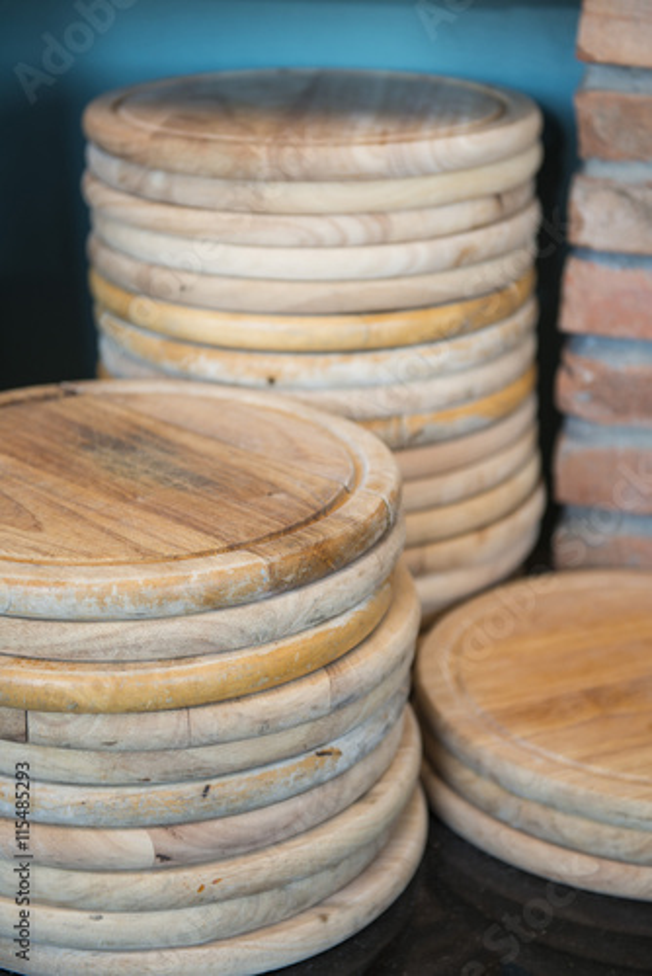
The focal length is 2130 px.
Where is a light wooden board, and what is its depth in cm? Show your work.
Position in the image: (317, 192)
Opposite edges: (102, 180), (535, 172)
Span in pixels = sqrt((535 - 102)^2 + (180 - 172)^2) = 433 px
Actual span: about 23.6 cm
Distance = focal length * actual span / span in pixels = 2130 * 23.6 / 433 = 116.1 cm
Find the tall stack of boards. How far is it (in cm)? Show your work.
Position in the image: (342, 274)
Opposite edges: (139, 86), (541, 488)
Span in pixels = sqrt((541 - 139)^2 + (488 - 86)^2) = 569 px
Actual span: about 31.7 cm
Distance = focal length * actual span / span in pixels = 2130 * 31.7 / 569 = 118.7 cm
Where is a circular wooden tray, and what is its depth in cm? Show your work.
Position in the image: (311, 123)
Opposite edges: (84, 123), (537, 123)
Span in pixels = 537 - 84 = 453 px
Actual span: about 25.7 cm
Distance = focal length * actual span / span in pixels = 2130 * 25.7 / 453 = 120.8 cm
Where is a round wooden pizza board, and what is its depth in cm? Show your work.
Position in the image: (305, 223)
Opposite edges: (86, 200), (528, 203)
Span in pixels = sqrt((528 - 86)^2 + (203 - 200)^2) = 442 px
Actual span: about 24.0 cm
Distance = focal length * actual span / span in pixels = 2130 * 24.0 / 442 = 115.7 cm
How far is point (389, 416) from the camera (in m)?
1.189
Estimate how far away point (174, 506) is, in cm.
102.2
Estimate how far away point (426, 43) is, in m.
1.364
